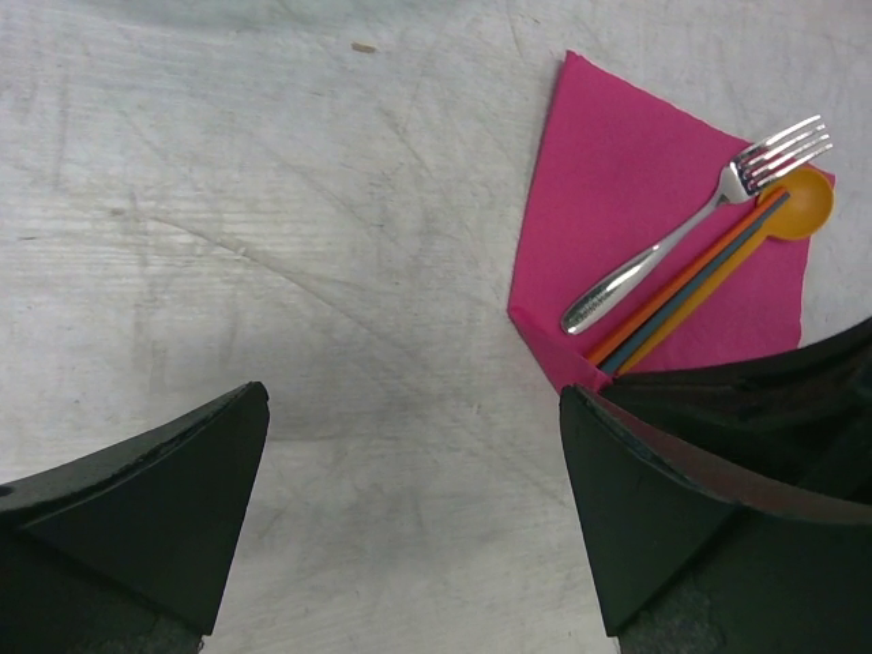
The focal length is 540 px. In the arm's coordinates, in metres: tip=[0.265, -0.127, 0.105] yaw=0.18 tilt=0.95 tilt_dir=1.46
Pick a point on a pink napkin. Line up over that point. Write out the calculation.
Pink napkin: pixel (628, 164)
Going straight down, the gripper lands at: (345, 373)
Error right in the picture: about 0.149 m
Error up in the picture: about 0.109 m
Picture right, in the arm's axes = (cos(yaw), sin(yaw)) = (cos(0.18), sin(0.18)) = (0.984, 0.179)
Picture up, in the arm's axes = (-sin(yaw), cos(yaw)) = (-0.179, 0.984)
Move = error right * picture right + error up * picture up = 0.149 * (0.984, 0.179) + 0.109 * (-0.179, 0.984) = (0.127, 0.134) m
Target = tip + move = (0.265, -0.127) + (0.127, 0.134) = (0.392, 0.007) m
Length of the move = sqrt(0.127^2 + 0.134^2) = 0.185 m
Lined up to begin with (within 0.02 m)? 0.185 >= 0.02, so no
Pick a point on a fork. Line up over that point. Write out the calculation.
Fork: pixel (765, 162)
Going straight down, the gripper lands at: (345, 373)
Error right in the picture: about 0.245 m
Error up in the picture: about 0.120 m
Picture right, in the arm's axes = (cos(yaw), sin(yaw)) = (cos(0.18), sin(0.18)) = (0.984, 0.179)
Picture up, in the arm's axes = (-sin(yaw), cos(yaw)) = (-0.179, 0.984)
Move = error right * picture right + error up * picture up = 0.245 * (0.984, 0.179) + 0.120 * (-0.179, 0.984) = (0.220, 0.162) m
Target = tip + move = (0.265, -0.127) + (0.220, 0.162) = (0.485, 0.035) m
Length of the move = sqrt(0.220^2 + 0.162^2) = 0.273 m
Lined up to begin with (within 0.02 m)? 0.273 >= 0.02, so no
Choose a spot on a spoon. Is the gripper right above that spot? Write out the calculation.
Spoon: pixel (807, 210)
Going straight down, the gripper lands at: (345, 373)
Error right in the picture: about 0.276 m
Error up in the picture: about 0.094 m
Picture right, in the arm's axes = (cos(yaw), sin(yaw)) = (cos(0.18), sin(0.18)) = (0.984, 0.179)
Picture up, in the arm's axes = (-sin(yaw), cos(yaw)) = (-0.179, 0.984)
Move = error right * picture right + error up * picture up = 0.276 * (0.984, 0.179) + 0.094 * (-0.179, 0.984) = (0.255, 0.142) m
Target = tip + move = (0.265, -0.127) + (0.255, 0.142) = (0.520, 0.015) m
Length of the move = sqrt(0.255^2 + 0.142^2) = 0.292 m
Lined up (within 0.02 m)? 0.292 >= 0.02, so no
